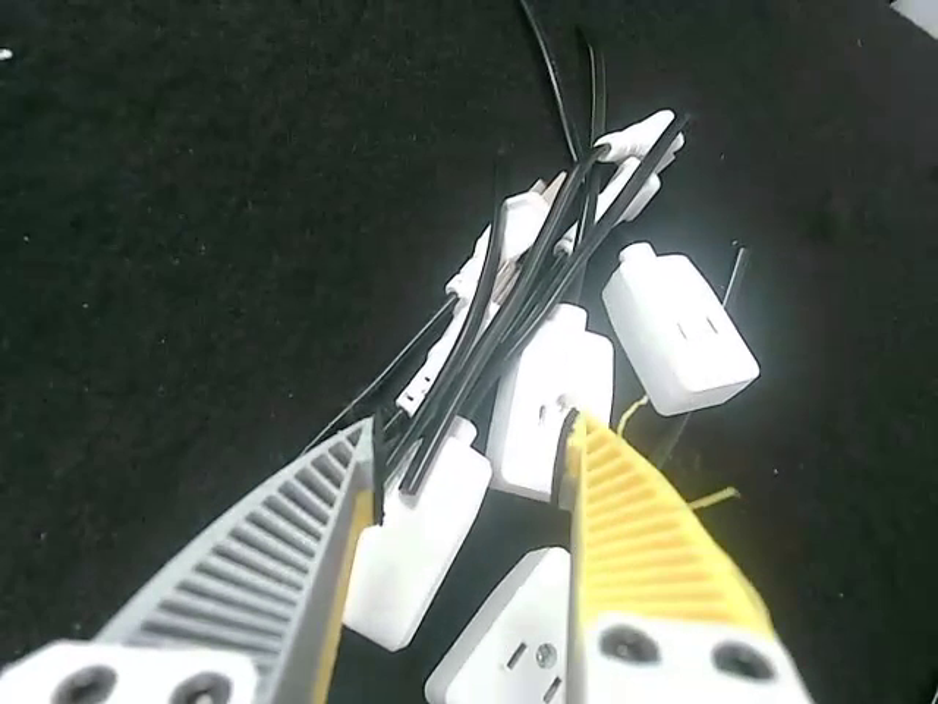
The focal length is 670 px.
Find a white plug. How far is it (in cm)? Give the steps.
Position in the image: (692, 360)
Edge pixels: (625, 250), (717, 403)
Apparent size = √((717 - 625)² + (403 - 250)²) = 179 px
True size ≈ 5.5 cm
Distance from the camera = focal length · true size / apparent size = 670 · 5.5 / 179 = 20.6 cm
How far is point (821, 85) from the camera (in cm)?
30.1
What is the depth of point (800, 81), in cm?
29.8
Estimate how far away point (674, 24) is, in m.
0.29
